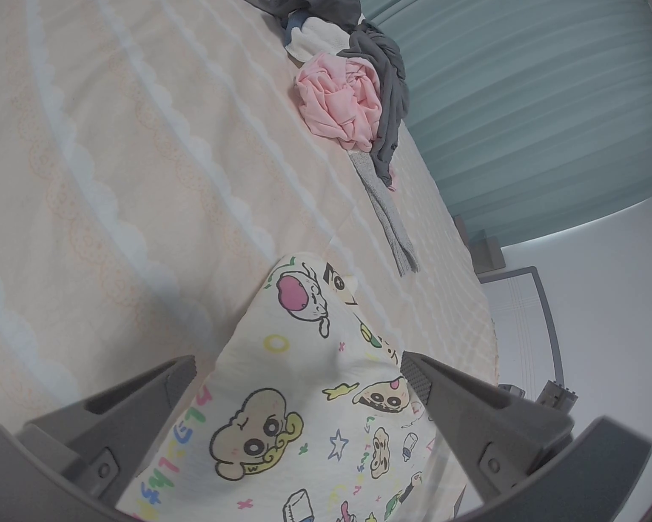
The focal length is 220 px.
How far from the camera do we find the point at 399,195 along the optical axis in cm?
47.5

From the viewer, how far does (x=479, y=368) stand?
2.212 feet

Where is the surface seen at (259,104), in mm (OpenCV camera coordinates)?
(-68, -168, 195)

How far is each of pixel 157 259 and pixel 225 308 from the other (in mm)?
52

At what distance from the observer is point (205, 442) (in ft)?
0.231

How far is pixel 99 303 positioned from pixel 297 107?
299mm

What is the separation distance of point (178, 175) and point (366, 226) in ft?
0.797

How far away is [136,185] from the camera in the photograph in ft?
0.319

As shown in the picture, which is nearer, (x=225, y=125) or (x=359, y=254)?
(x=225, y=125)

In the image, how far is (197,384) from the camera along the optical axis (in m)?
0.106

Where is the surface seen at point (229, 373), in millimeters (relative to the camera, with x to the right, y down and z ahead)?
(-45, 54, 92)

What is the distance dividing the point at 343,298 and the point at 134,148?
0.613 ft

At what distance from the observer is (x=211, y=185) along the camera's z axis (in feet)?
0.454

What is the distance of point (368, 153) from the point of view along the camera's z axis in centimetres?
34.1

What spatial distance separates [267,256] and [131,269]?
9.5 cm

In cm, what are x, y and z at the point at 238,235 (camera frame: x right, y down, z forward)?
(-6.3, -1.9, 15.0)

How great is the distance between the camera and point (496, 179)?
1186 millimetres

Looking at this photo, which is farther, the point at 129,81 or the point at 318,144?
the point at 318,144

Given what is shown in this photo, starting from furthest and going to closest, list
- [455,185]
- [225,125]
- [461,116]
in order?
[455,185] → [461,116] → [225,125]

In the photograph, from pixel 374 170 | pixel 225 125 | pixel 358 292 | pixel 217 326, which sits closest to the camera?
pixel 217 326

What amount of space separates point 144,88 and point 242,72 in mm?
125

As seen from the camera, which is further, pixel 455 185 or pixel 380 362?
pixel 455 185

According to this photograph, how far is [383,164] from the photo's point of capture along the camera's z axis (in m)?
0.354
